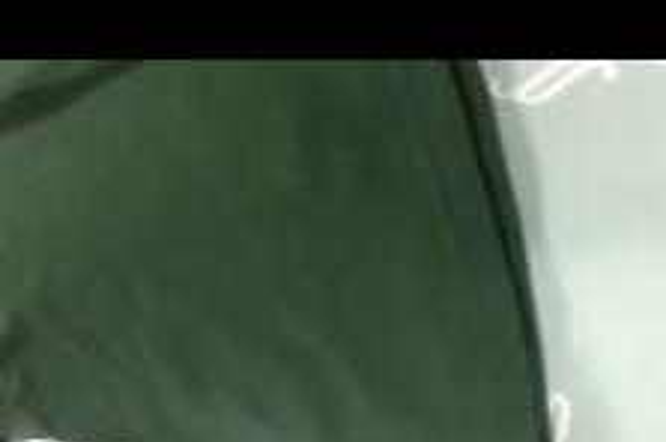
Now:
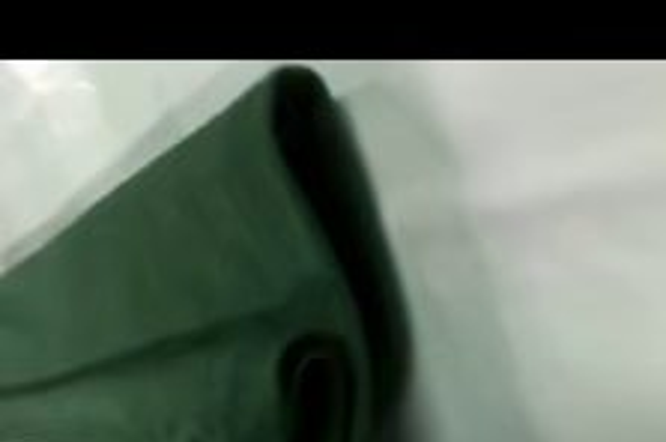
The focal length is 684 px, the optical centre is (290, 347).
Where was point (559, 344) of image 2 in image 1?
out of view
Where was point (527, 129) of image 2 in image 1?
out of view
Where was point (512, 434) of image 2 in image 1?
out of view
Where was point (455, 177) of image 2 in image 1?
out of view
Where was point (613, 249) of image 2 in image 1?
out of view
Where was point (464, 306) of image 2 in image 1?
out of view
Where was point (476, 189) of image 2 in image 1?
out of view
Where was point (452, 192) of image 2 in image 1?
out of view
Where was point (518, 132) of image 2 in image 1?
out of view
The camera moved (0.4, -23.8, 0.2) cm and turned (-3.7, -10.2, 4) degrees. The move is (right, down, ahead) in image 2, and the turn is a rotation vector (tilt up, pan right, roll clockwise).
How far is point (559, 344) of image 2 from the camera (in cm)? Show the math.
In image 1: out of view, so can't triangulate
Estimated depth ≈ 11.6 cm
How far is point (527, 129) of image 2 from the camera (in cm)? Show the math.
In image 1: out of view, so can't triangulate
Estimated depth ≈ 10.4 cm
